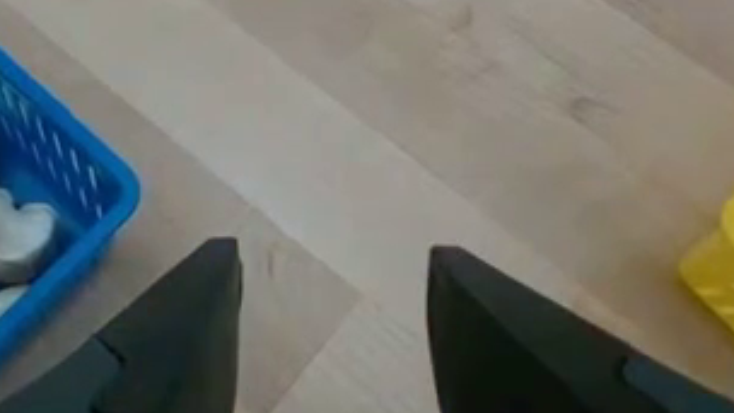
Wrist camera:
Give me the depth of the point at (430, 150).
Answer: 0.265m
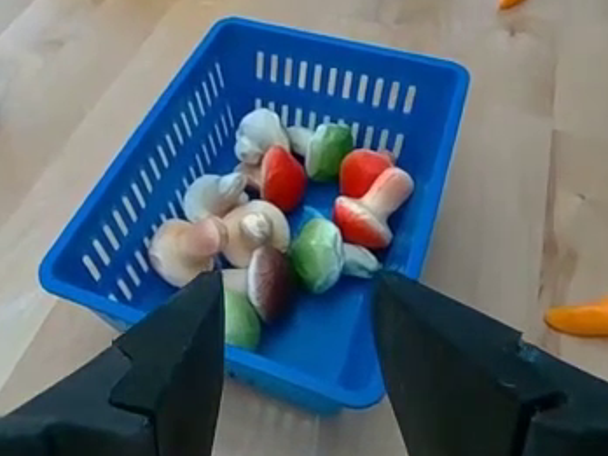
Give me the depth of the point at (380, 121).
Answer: 0.263m
